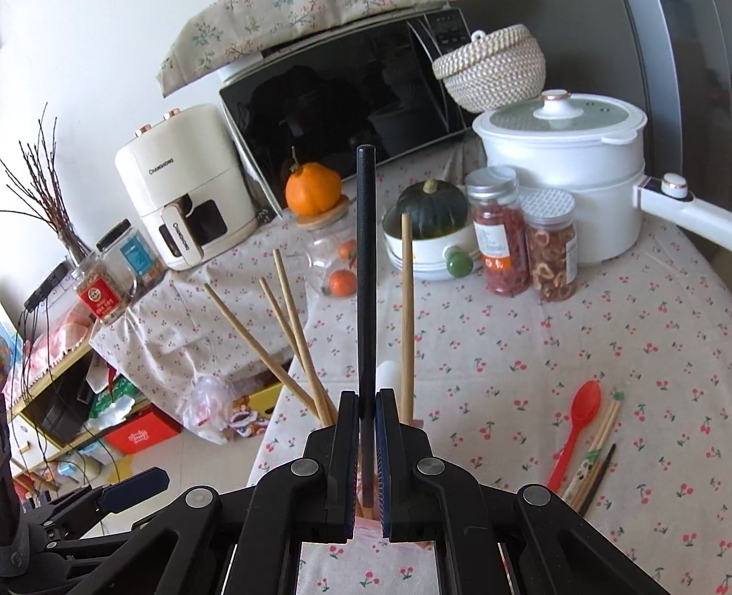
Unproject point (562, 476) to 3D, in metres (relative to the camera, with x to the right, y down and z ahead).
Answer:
(0.159, 0.138, 0.223)

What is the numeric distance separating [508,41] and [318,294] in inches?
18.85

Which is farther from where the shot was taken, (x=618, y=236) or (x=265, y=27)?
(x=265, y=27)

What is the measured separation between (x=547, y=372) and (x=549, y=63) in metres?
0.637

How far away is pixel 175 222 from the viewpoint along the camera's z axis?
506 mm

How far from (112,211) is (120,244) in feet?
0.920

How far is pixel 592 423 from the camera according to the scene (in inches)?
9.59

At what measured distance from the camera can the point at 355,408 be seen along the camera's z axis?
3.80 inches

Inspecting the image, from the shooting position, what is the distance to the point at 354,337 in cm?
44.4

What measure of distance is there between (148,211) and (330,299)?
403 mm

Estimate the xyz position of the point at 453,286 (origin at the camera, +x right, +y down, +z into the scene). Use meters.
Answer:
(0.113, -0.030, 0.448)

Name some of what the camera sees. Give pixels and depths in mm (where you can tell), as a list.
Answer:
- red spoon (576, 426): 248 mm
- black chopstick (366, 275)

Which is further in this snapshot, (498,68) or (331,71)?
(331,71)

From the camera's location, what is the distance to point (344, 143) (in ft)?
1.752

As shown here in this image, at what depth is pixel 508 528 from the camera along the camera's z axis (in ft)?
0.167

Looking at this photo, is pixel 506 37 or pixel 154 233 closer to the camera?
pixel 506 37

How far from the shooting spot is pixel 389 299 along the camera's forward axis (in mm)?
476

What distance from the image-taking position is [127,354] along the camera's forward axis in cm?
62.8
